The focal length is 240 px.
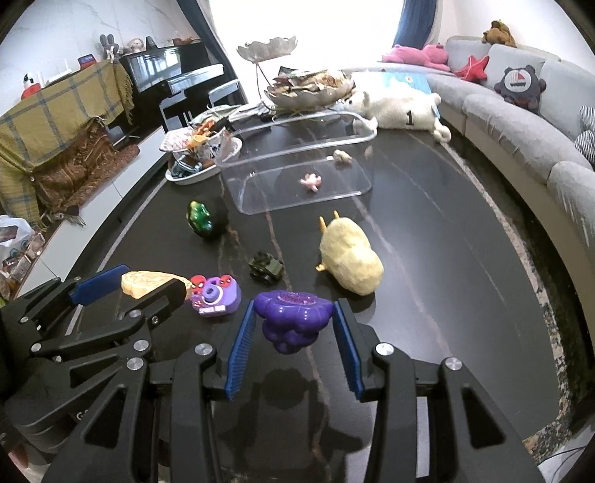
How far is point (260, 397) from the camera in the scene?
0.176 m

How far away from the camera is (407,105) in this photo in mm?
472

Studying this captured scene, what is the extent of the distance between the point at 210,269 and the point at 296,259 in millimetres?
115

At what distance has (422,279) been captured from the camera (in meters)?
0.231

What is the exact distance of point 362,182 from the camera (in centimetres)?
34.0

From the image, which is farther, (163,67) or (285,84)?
(163,67)

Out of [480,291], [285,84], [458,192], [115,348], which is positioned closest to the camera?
[115,348]

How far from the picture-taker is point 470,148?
3.367ft

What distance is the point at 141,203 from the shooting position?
54.71 inches

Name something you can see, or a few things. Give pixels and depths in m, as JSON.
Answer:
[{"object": "purple Spider-Man toy", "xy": [214, 294], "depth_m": 0.234}, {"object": "purple grape toy", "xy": [293, 314], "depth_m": 0.102}, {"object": "green toy car", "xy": [266, 266], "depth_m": 0.254}]

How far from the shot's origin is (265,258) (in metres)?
0.253

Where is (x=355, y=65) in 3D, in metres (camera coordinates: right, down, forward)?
(0.519, -1.541, 1.609)

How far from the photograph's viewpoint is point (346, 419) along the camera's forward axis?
0.152m

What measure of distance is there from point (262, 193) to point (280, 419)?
0.286 meters

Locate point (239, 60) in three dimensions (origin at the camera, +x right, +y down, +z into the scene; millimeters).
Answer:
(-651, -2054, 2049)

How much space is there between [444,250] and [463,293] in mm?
64

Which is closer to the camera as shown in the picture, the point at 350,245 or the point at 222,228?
the point at 350,245

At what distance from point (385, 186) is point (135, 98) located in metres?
1.941
